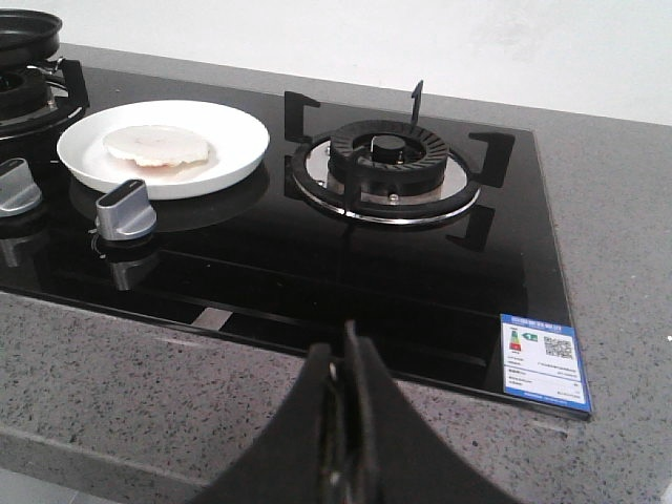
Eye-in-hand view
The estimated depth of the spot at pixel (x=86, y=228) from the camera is 15.5 in.
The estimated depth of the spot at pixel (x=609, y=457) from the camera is 10.5 in.
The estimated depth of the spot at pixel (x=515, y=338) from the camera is 12.8 in.
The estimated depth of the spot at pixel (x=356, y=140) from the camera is 19.3 in.
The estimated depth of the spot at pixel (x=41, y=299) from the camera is 13.0 in.
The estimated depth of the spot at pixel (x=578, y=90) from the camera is 26.8 in.
